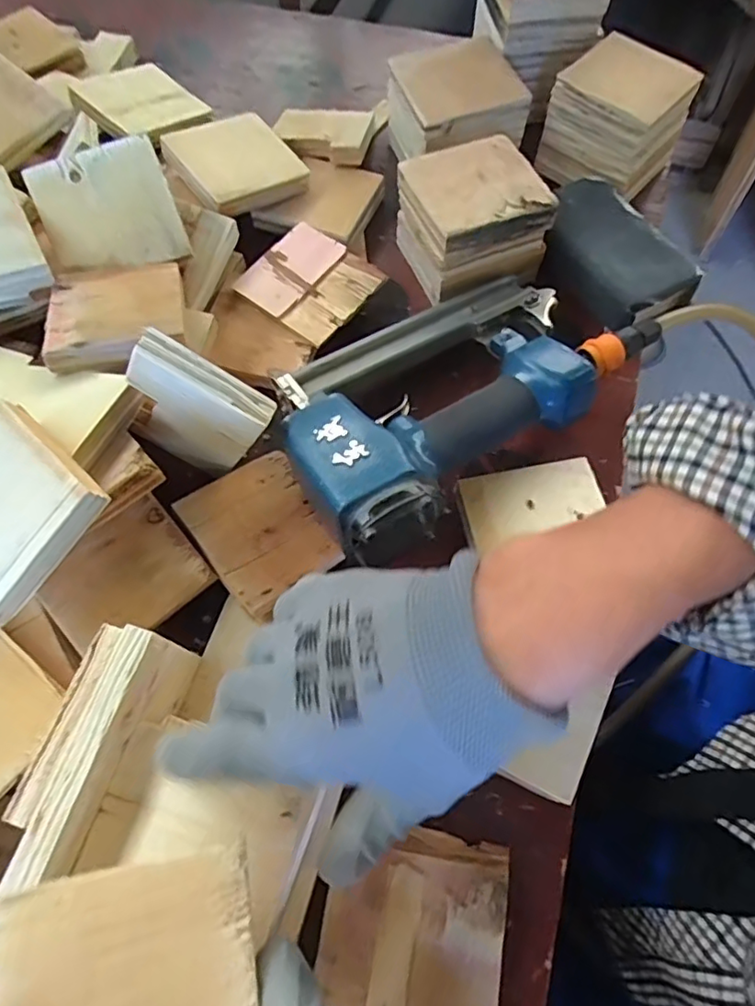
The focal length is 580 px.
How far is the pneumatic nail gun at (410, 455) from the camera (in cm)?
38.5
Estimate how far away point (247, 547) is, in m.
0.36
